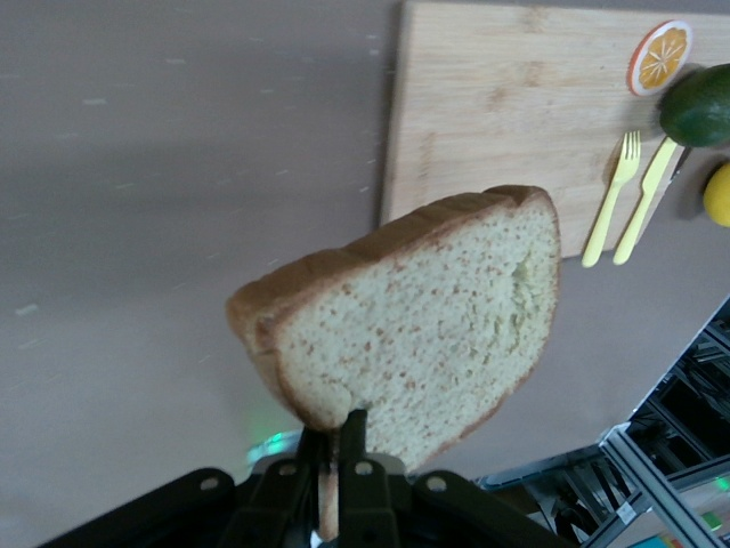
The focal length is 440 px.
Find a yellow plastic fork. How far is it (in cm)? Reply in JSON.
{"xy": [627, 166], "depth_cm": 42.3}
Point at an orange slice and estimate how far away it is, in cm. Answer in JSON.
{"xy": [663, 51], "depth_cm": 36.6}
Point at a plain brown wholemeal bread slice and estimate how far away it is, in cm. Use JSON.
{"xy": [416, 324], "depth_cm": 15.1}
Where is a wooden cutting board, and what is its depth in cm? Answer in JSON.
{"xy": [513, 96], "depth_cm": 34.9}
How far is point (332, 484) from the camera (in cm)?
15.9
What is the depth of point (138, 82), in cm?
27.2
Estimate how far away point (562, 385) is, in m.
0.71
